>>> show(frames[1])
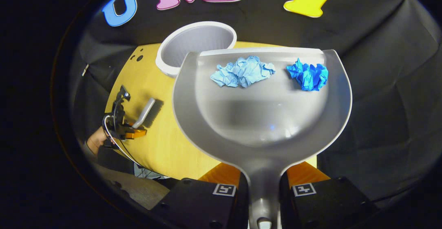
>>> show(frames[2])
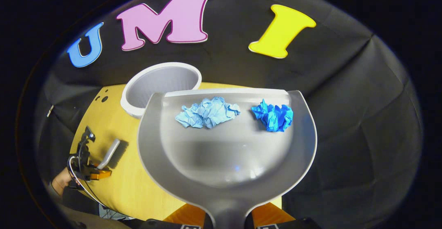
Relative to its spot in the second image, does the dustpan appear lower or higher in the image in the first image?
higher
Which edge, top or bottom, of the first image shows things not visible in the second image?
bottom
